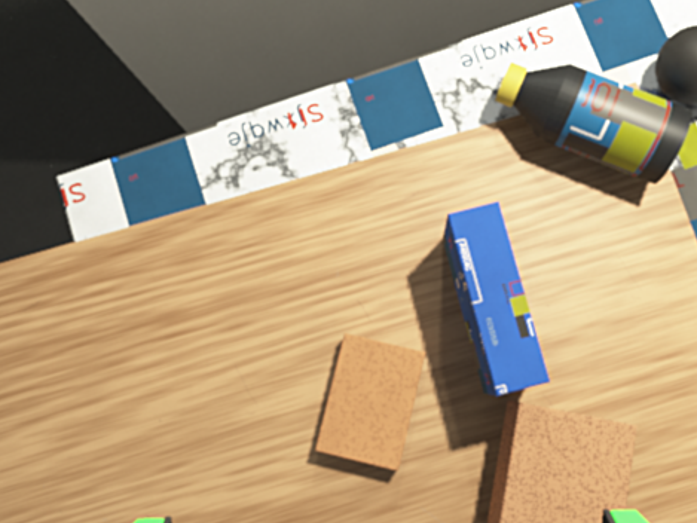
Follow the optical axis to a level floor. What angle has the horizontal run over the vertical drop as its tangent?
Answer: 11 degrees
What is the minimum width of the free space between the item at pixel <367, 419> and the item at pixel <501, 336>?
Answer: 1.3 inches
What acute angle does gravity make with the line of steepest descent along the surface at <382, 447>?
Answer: 90 degrees
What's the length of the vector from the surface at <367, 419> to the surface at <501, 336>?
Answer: 4.5 inches
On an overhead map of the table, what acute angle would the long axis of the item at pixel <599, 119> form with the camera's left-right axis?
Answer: 24 degrees
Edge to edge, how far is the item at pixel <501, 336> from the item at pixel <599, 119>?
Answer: 2.8 inches
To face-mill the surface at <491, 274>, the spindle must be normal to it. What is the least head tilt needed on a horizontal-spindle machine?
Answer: 90 degrees
